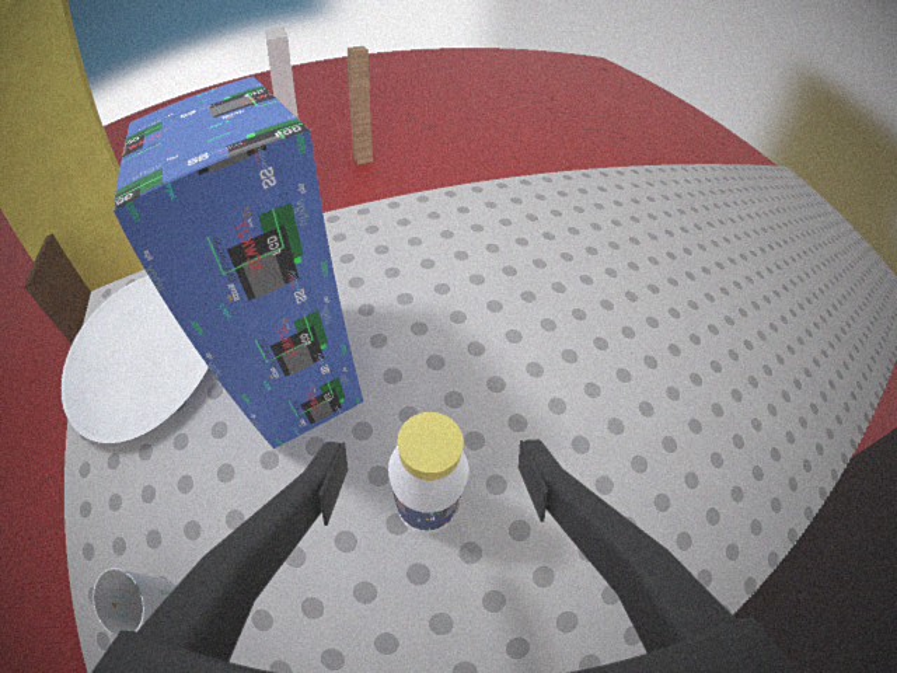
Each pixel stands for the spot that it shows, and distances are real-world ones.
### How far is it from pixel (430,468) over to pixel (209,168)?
16 centimeters.

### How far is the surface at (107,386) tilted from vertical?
90°.

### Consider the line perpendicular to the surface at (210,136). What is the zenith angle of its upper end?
0°.

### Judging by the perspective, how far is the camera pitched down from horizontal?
53°.

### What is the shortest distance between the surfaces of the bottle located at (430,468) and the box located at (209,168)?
8 centimeters.

